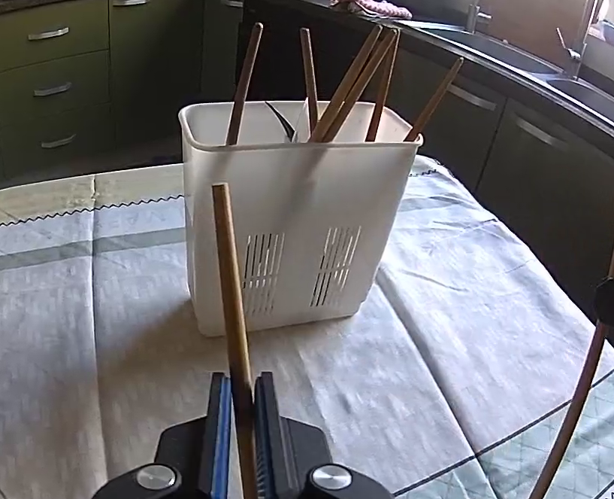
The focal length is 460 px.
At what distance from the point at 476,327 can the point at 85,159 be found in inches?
68.72

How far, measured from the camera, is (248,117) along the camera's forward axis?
11.35 inches

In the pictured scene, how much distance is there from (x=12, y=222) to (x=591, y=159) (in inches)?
37.54

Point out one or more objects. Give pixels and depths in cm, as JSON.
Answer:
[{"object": "worktop", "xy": [63, 324], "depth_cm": 31.6}, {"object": "white holder", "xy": [295, 203], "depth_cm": 27.3}]

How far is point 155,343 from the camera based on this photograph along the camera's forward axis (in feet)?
1.048

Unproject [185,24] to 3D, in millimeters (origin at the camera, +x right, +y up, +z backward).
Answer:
(-453, 900, -1640)

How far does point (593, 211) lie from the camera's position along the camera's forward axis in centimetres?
80.7

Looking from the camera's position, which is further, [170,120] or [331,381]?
[170,120]

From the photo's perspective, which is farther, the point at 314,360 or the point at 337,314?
the point at 337,314

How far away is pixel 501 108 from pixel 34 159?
1.608 m

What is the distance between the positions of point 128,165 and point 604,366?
5.955 feet

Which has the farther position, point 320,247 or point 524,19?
point 524,19

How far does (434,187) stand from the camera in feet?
1.876

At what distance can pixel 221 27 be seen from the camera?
1600mm

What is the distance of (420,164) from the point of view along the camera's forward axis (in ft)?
2.030

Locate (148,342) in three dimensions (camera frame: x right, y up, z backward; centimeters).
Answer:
(-11.5, -6.8, -31.9)

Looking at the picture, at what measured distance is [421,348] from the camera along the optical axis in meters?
0.358

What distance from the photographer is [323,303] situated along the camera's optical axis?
34.6 centimetres
